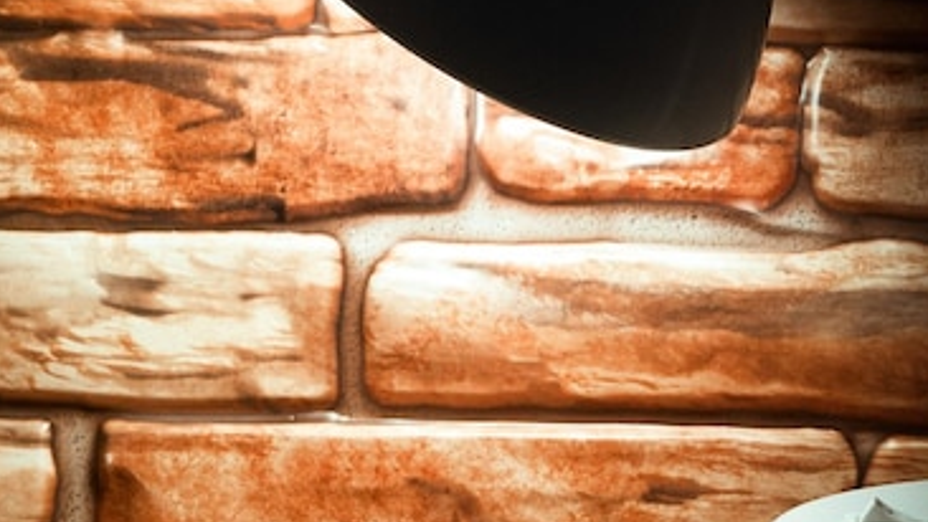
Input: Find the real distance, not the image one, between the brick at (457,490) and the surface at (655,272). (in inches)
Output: Straight line: 2.8 inches.
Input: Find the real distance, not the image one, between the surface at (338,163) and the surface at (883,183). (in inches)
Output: Straight line: 5.2 inches.
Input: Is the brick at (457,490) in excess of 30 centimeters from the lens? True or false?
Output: true
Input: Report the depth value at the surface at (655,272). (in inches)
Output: About 23.8 inches.
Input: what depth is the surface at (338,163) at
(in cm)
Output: Around 60.4 centimeters.
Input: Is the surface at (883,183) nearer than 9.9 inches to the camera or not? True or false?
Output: false
